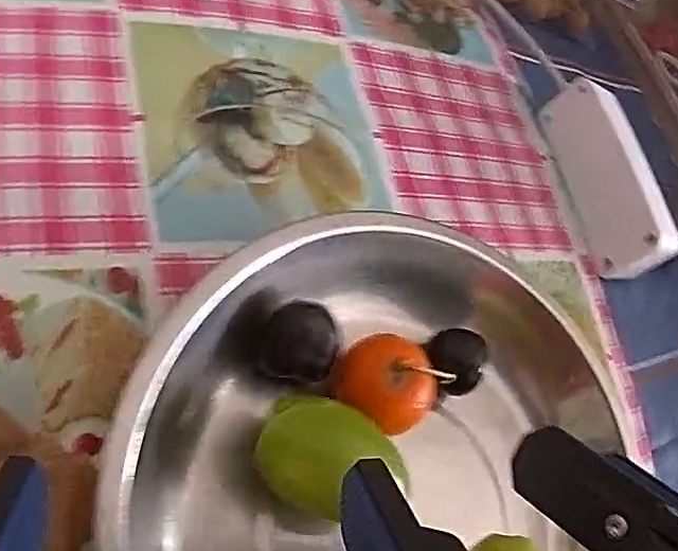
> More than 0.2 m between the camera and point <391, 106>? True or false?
True.
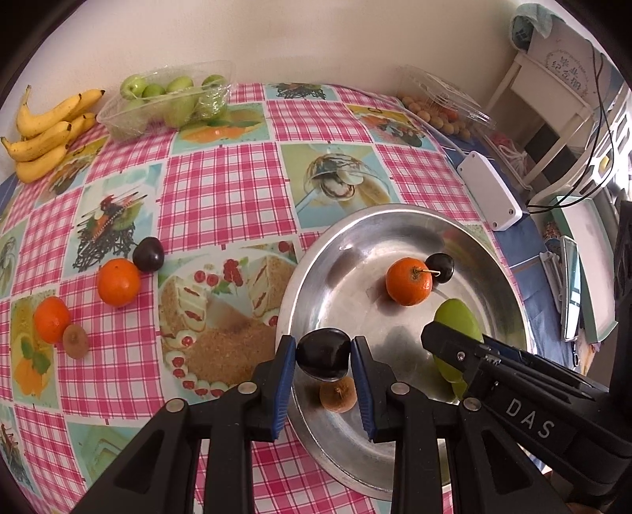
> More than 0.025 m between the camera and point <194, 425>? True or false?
True.
